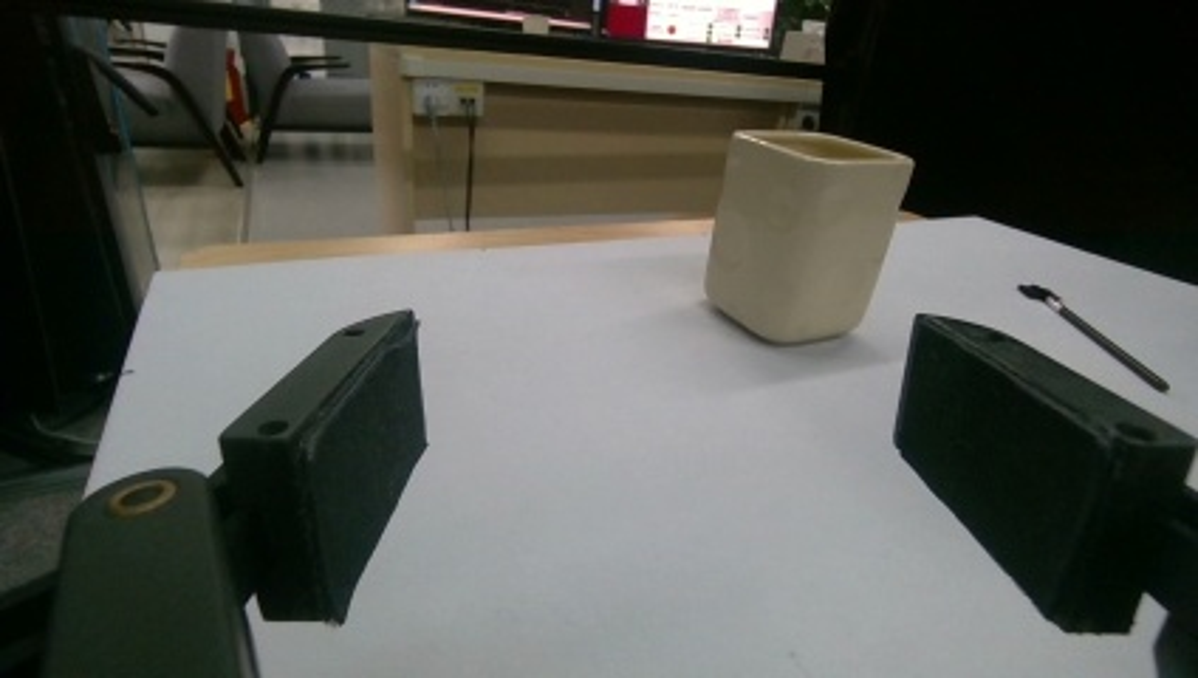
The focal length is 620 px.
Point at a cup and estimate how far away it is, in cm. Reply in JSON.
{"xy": [806, 235], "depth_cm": 32.4}
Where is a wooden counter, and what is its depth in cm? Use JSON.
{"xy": [594, 139], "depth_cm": 169.4}
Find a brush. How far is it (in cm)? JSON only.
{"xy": [1097, 334], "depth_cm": 42.3}
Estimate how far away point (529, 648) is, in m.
0.178
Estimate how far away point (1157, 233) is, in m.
0.827
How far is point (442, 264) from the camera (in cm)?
42.4
